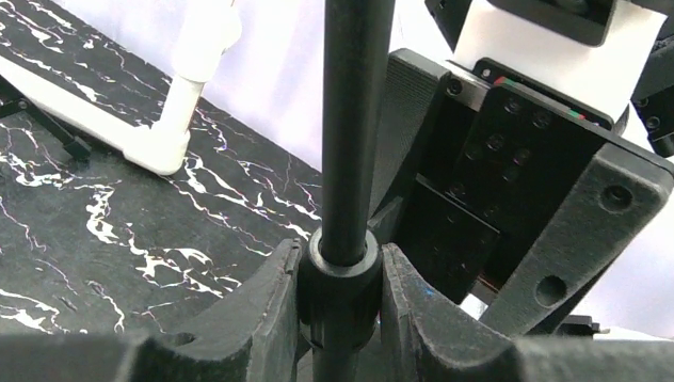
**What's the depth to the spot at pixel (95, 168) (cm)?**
42

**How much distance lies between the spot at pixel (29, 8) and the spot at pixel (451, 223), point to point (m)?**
0.61

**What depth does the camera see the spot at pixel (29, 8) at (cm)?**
56

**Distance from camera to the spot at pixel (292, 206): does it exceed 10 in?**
yes

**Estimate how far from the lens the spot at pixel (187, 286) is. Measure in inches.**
15

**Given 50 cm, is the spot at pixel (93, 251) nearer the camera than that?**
yes

